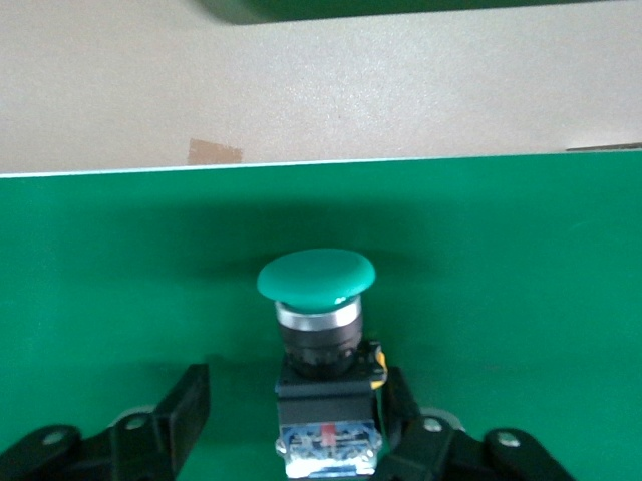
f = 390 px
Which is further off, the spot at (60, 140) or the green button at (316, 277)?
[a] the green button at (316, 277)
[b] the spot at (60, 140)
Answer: [b] the spot at (60, 140)
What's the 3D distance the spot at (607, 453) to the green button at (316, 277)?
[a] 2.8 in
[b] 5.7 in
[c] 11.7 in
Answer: [b] 5.7 in
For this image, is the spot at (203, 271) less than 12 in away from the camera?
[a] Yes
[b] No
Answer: [a] Yes
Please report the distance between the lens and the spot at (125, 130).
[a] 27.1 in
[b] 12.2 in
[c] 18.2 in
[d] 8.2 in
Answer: [d] 8.2 in
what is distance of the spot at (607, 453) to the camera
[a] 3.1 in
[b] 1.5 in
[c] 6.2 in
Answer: [c] 6.2 in
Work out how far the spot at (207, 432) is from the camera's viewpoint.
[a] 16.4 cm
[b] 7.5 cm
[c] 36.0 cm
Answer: [a] 16.4 cm
